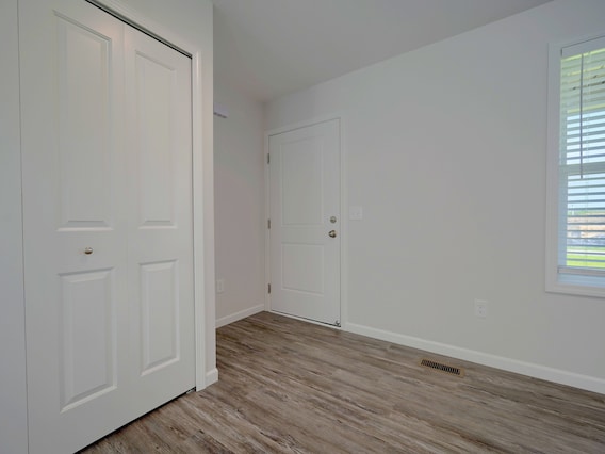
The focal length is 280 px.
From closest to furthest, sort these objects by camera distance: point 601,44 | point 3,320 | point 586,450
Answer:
point 3,320, point 586,450, point 601,44

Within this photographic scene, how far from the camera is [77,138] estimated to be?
4.16ft

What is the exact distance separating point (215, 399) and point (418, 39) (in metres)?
2.95

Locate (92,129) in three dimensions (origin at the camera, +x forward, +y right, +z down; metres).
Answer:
(1.32, -1.00, -0.46)

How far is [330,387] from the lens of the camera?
1825 millimetres

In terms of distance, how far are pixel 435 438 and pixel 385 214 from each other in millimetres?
1652

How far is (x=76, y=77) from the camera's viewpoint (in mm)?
1261

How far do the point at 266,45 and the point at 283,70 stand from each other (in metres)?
0.41

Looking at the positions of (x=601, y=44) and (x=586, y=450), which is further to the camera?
(x=601, y=44)

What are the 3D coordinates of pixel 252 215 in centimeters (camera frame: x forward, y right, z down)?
(327, -58, -13)

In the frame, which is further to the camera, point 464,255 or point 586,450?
point 464,255

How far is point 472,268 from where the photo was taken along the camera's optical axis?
2.18 meters

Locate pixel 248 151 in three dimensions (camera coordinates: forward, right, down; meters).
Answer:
(3.18, -0.61, -0.85)

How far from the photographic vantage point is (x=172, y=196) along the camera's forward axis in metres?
1.65

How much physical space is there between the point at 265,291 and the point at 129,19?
2.74m

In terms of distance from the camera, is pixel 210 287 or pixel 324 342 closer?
pixel 210 287

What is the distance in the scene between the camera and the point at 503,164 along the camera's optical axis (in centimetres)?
206

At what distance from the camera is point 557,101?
1.87 metres

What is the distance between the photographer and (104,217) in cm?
137

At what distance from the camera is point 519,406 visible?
5.39ft

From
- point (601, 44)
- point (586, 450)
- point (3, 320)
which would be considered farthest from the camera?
point (601, 44)

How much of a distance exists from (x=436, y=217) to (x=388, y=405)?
1435 millimetres

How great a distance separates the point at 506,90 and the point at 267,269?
9.01 feet
